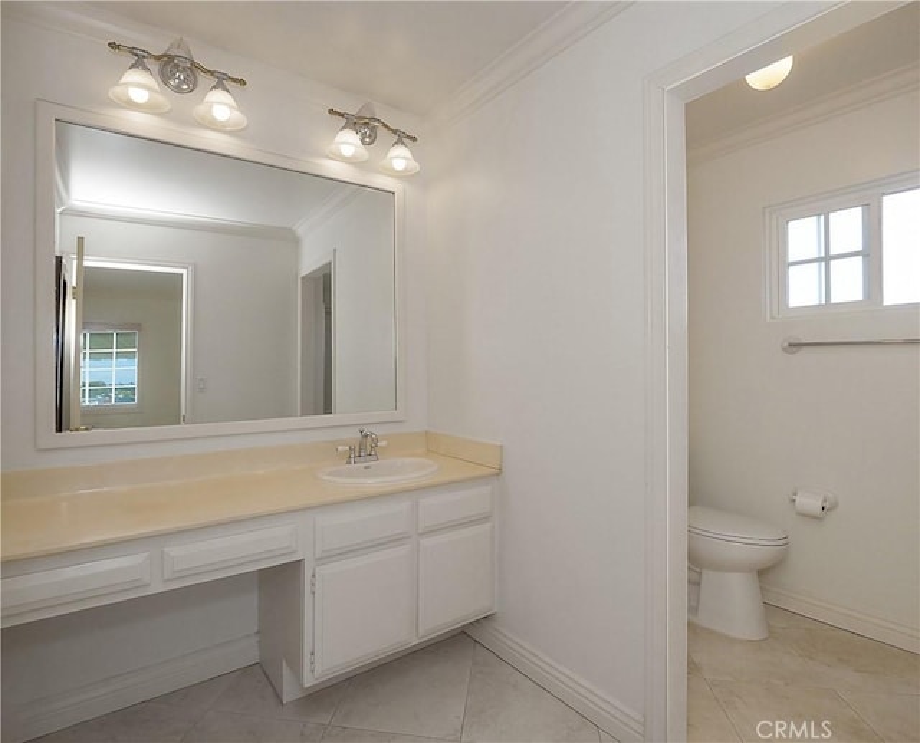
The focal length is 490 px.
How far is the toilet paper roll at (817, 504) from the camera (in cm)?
231.4
